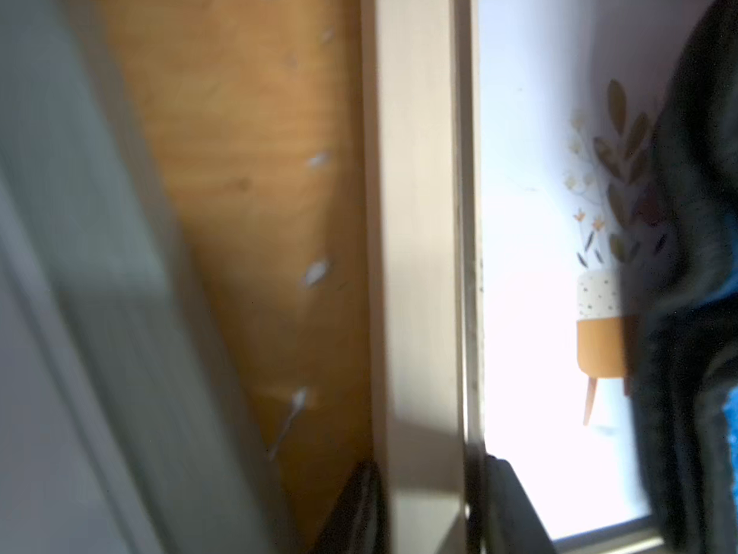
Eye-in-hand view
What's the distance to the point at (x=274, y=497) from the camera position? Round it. Looks like 10 cm.
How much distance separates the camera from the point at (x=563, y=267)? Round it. Approximately 10 cm.
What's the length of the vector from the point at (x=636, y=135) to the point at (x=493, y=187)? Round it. About 4 cm.
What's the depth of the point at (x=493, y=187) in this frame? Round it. Maybe 9 cm.
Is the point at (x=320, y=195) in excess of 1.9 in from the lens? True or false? True.
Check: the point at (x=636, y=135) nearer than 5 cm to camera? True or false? False.
